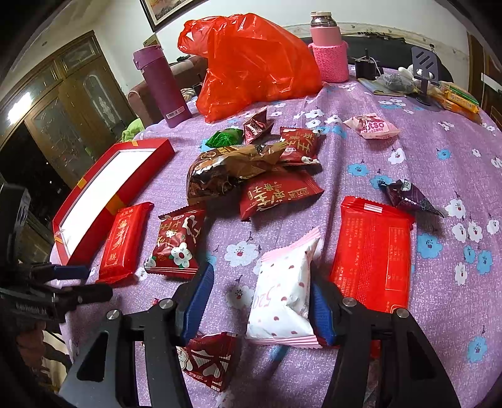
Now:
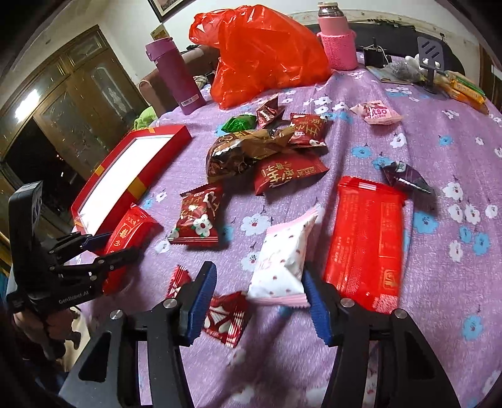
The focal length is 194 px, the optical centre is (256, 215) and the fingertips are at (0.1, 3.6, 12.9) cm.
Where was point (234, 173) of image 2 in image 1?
[217, 194]
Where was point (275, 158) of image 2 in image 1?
[264, 177]
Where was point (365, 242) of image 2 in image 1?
[371, 273]
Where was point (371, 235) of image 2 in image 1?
[377, 265]
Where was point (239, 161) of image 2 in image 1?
[223, 181]
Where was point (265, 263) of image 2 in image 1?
[263, 299]
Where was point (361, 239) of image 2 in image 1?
[366, 269]
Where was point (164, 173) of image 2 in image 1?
[144, 190]
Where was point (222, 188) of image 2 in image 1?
[204, 210]
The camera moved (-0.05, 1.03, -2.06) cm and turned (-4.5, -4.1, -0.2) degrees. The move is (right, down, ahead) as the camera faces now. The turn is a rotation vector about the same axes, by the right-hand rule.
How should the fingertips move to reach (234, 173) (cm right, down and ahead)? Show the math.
Same point in image 1: (217, 194)
Lens distortion: small
Without the rotation = (217, 194) rotated by (4.5, 4.1, 0.2) degrees = (231, 179)
Parallax in y = 179 - 173 = 6 px, too small to triangulate
Depth by eye: about 18.4 cm
Right of the camera = (x - centre x) * depth / focal length = (234 - 256) * 18.4 / 194 = -2.1 cm
Down from the camera = (y - centre y) * depth / focal length = (173 - 215) * 18.4 / 194 = -4.0 cm
Offset = (right, down, depth) - fingertips = (-2.1, -4.0, 18.4) - (0.1, 3.6, 12.9) = (-2.2, -7.6, 5.5) cm
Would the fingertips close on that exact spot? no
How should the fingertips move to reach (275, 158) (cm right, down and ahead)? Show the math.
Same point in image 1: (264, 177)
Lens distortion: small
Without the rotation = (264, 177) rotated by (4.5, 4.1, 0.2) degrees = (278, 161)
Parallax in x = 278 - 275 = 3 px, too small to triangulate
Depth by eye: about 17.8 cm
Right of the camera: about 1.9 cm
Down from the camera: about -5.5 cm
Offset = (right, down, depth) - fingertips = (1.9, -5.5, 17.8) - (0.1, 3.6, 12.9) = (1.8, -9.1, 4.9) cm
Would the fingertips close on that exact spot? no
